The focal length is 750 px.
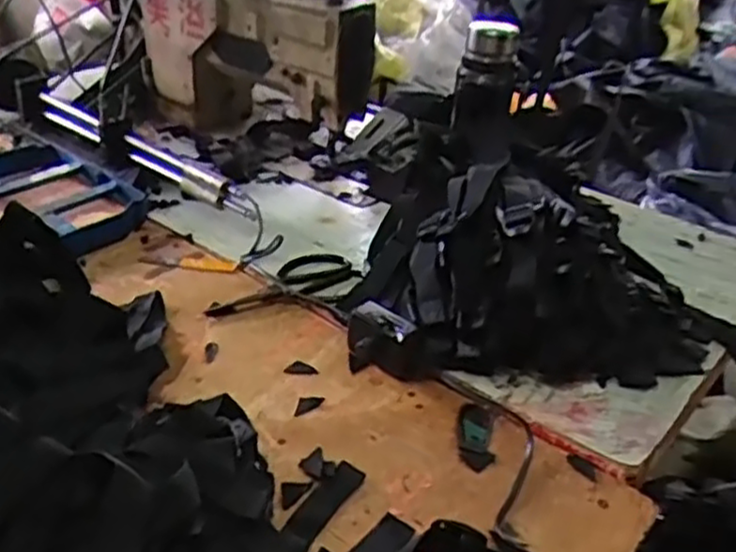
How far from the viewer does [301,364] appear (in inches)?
27.91

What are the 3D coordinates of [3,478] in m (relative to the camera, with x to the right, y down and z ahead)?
(-0.220, 0.122, 0.452)

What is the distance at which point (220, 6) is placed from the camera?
0.995 metres

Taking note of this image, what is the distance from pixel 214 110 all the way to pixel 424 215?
49.2 centimetres

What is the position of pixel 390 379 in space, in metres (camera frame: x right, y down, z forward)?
(0.021, 0.097, 0.703)

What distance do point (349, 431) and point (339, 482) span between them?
0.058 meters

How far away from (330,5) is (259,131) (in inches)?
11.43

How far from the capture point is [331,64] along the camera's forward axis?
916mm

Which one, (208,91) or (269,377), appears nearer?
(269,377)

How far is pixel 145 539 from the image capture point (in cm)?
45.6

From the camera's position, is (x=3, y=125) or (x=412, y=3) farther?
(x=412, y=3)

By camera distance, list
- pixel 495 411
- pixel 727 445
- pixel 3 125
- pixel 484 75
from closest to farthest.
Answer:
pixel 495 411, pixel 484 75, pixel 3 125, pixel 727 445

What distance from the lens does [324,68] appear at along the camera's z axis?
92.5 cm

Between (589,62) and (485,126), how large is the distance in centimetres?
168.5

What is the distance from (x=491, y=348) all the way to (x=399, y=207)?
0.248m

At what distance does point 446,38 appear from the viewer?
2.014m

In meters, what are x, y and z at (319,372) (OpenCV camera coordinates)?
(-0.046, 0.091, 0.705)

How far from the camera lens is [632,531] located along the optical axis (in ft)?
1.914

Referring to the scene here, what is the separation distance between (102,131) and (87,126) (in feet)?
0.092

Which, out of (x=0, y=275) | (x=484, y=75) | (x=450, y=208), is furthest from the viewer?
(x=484, y=75)

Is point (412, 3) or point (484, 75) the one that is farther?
point (412, 3)

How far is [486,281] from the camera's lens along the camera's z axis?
0.691m

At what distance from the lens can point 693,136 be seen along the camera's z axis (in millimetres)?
1890
